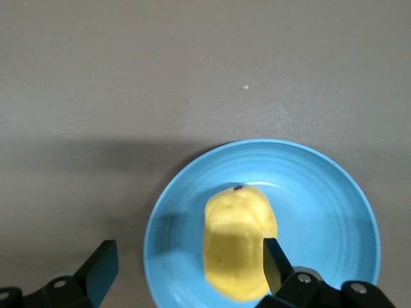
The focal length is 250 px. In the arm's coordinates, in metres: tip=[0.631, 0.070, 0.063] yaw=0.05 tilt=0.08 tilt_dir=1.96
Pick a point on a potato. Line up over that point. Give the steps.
Potato: pixel (237, 247)
Spot straight below the gripper: (195, 221)
Gap right in the image ≈ 0.032 m
Gap up in the image ≈ -0.006 m
Image right, in the arm's axes = (cos(yaw), sin(yaw)) = (cos(0.05), sin(0.05)) = (0.999, 0.050)
Image up, in the arm's axes = (-sin(yaw), cos(yaw)) = (-0.050, 0.999)
Move = gap right * image right + gap up * image up = 0.032 * (0.999, 0.050) + (-0.006) * (-0.050, 0.999) = (0.032, -0.004) m
New position = tip + move = (0.631, 0.070) + (0.032, -0.004) = (0.663, 0.066) m
Distance to move = sqrt(0.032^2 + (-0.004)^2) = 0.032 m
Lined up before moving (within 0.02 m)? 0.032 >= 0.02, so no
